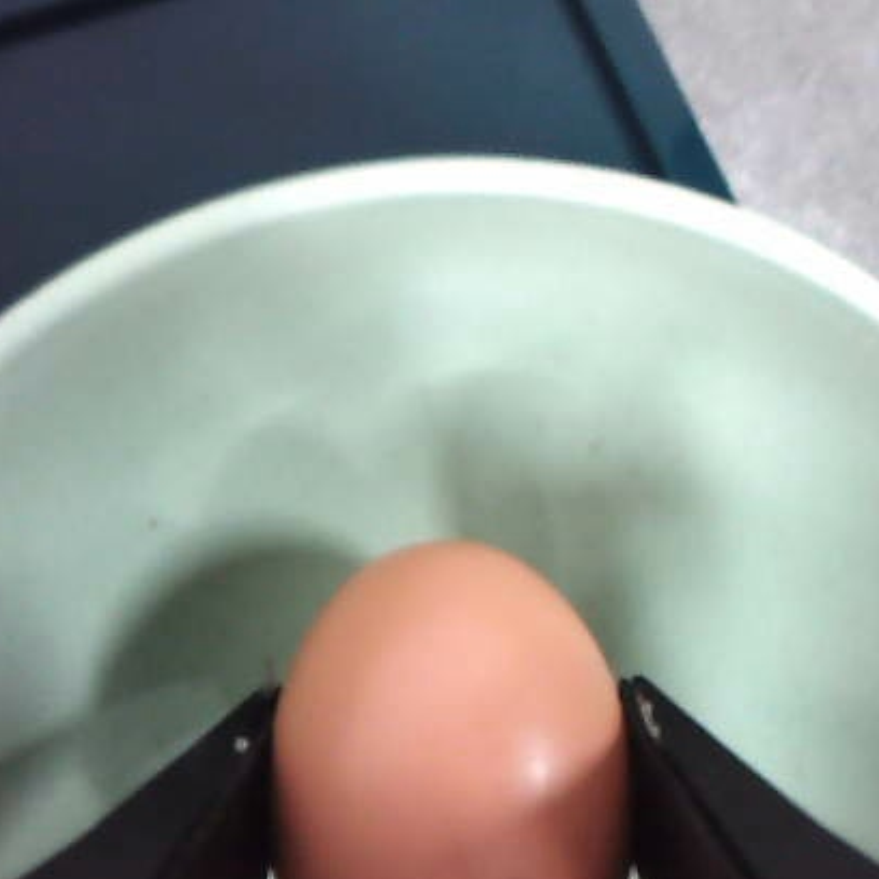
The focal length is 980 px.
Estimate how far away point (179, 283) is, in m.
0.09
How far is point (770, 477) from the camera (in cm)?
12.4
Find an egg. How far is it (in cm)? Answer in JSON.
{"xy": [455, 772], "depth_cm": 9.5}
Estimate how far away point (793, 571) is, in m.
0.13
